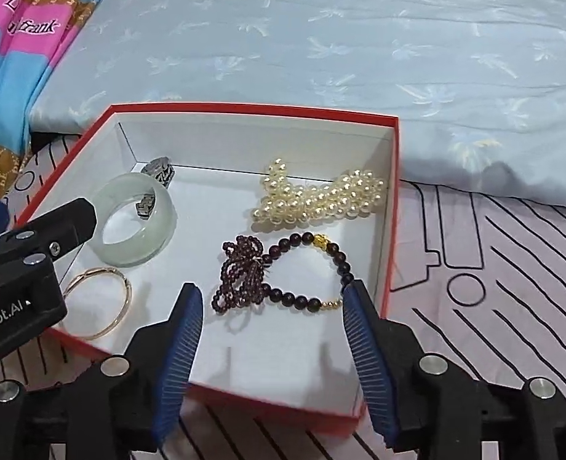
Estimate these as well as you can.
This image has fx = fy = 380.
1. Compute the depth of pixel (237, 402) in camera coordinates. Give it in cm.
14.9
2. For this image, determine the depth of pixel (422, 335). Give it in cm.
20.5
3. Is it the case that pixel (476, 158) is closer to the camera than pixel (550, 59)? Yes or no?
yes
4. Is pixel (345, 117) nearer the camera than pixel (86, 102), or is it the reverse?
pixel (345, 117)
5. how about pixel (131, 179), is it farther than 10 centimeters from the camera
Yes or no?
yes
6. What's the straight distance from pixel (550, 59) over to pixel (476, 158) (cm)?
23.5
